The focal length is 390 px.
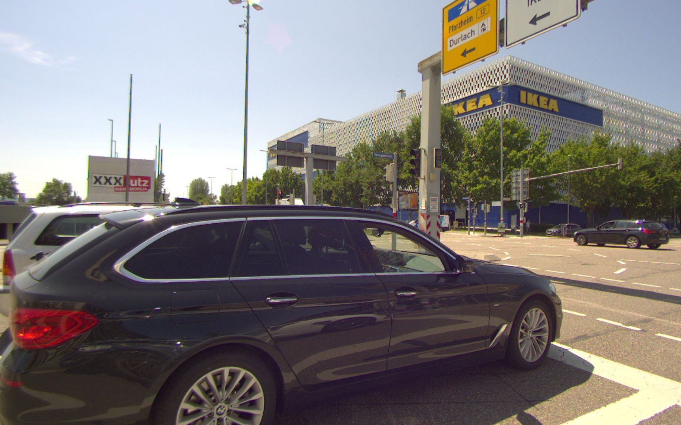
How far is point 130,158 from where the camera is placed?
3320 cm

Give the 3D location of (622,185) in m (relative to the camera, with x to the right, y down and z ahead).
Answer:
(41.33, -3.81, 57.41)

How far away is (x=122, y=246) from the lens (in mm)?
2192

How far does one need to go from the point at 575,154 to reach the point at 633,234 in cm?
3640

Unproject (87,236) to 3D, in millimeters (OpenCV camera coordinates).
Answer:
(-1467, 135, 2229)

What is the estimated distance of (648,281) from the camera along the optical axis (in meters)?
8.44

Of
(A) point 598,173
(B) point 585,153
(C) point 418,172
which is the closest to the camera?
(C) point 418,172

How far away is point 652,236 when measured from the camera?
61.2 feet

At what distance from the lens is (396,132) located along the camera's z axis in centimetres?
7630

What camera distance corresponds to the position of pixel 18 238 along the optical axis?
4.10m

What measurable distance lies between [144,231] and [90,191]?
35.6m

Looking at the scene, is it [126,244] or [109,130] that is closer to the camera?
[126,244]

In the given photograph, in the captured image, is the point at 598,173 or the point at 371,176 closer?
the point at 598,173

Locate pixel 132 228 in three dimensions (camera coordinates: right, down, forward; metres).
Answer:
(-1.19, 0.09, 2.21)

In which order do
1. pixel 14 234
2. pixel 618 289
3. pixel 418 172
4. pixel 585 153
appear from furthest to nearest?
pixel 585 153 > pixel 418 172 > pixel 618 289 > pixel 14 234

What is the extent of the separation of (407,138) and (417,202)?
2186 inches

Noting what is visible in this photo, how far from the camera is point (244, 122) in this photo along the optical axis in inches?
913

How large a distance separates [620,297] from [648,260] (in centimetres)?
762

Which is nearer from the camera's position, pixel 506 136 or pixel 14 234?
pixel 14 234

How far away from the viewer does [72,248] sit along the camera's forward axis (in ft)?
6.77

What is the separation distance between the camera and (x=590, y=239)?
21.6 m

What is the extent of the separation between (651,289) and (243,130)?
2051cm

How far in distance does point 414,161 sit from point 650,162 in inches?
2469
